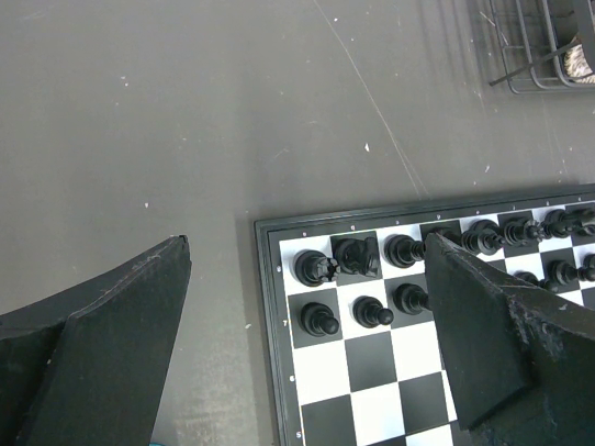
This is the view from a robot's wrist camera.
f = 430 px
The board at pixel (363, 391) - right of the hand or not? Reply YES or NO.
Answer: YES
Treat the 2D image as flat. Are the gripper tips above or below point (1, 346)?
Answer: above
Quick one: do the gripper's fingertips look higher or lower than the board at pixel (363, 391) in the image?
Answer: higher
